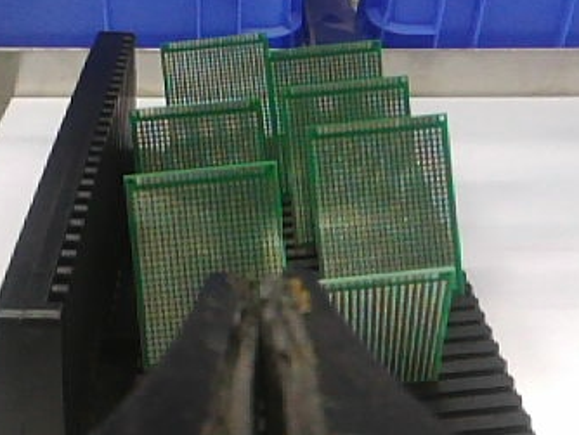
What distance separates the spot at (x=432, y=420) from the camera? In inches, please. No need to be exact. 3 inches
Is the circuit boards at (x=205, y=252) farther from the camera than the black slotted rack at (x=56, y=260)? yes
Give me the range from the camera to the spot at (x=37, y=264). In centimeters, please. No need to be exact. 26 centimeters
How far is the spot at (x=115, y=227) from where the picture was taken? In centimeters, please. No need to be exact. 34 centimeters
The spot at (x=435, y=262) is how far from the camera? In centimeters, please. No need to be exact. 37 centimeters
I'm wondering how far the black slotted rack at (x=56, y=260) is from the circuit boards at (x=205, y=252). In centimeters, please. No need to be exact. 8 centimeters
